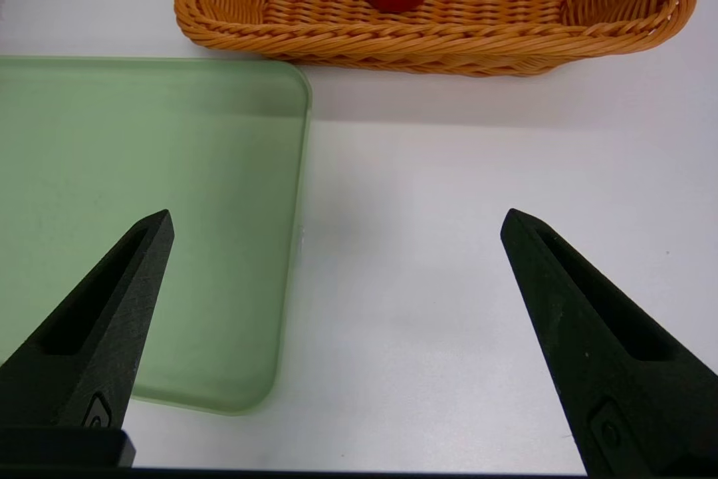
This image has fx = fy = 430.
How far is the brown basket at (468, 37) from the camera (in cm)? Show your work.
Physical size ≈ 26.7 cm
Edge pixels: (189, 38), (669, 38)
Size in the image = 669 - 189 = 480 px
Distance from the camera = focal length · physical size / size in the image = 430 · 26.7 / 480 = 23.9 cm
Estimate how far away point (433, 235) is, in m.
0.31
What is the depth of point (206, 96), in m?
0.36
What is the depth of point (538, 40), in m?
0.23
